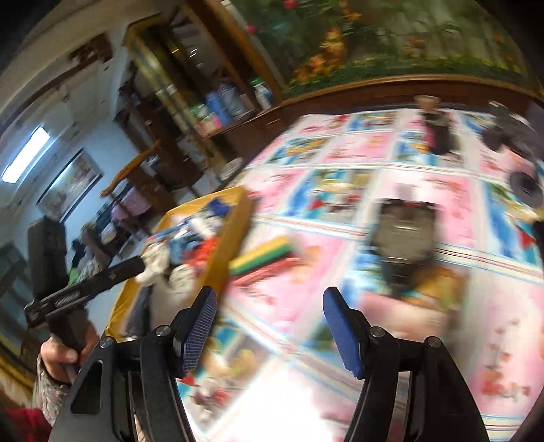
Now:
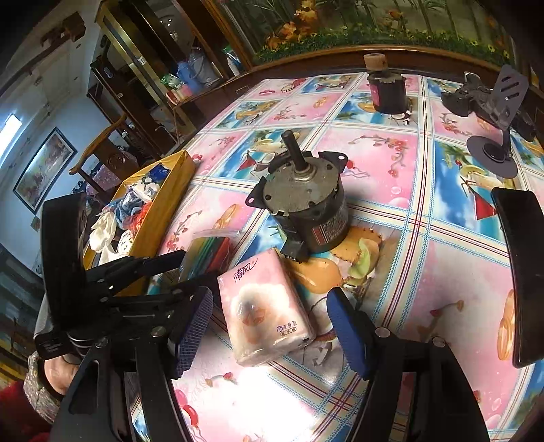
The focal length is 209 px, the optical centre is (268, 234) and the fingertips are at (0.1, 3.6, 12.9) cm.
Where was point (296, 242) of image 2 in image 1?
[400, 285]
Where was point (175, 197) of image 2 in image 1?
[238, 234]
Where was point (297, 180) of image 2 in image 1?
[404, 229]
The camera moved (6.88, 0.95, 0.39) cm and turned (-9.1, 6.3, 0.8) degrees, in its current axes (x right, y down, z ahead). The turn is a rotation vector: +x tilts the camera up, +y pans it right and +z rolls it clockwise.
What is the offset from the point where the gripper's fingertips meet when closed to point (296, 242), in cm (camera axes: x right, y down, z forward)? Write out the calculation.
Match in image 1: (400, 285)
Lens distortion: too large to triangulate
Depth by eye: about 15.4 cm
Right of the camera = (x - centre x) * depth / focal length = (296 - 268) * 15.4 / 209 = 2.1 cm
Down from the camera = (y - centre y) * depth / focal length = (242 - 234) * 15.4 / 209 = 0.6 cm
From the fingertips = (right, down, depth) - fingertips = (2.1, 0.6, 15.4) - (0.1, 3.6, 12.9) = (2.0, -3.0, 2.5) cm
Between the fingers? no
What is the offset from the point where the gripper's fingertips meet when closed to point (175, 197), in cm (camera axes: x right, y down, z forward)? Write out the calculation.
Match in image 1: (238, 234)
Lens distortion: too large to triangulate
Depth by eye: about 30.6 cm
Right of the camera: about -14.9 cm
Down from the camera: about -5.9 cm
From the fingertips = (right, down, depth) - fingertips = (-14.9, -5.9, 30.6) - (0.1, 3.6, 12.9) = (-15.0, -9.5, 17.7) cm
Between the fingers? no
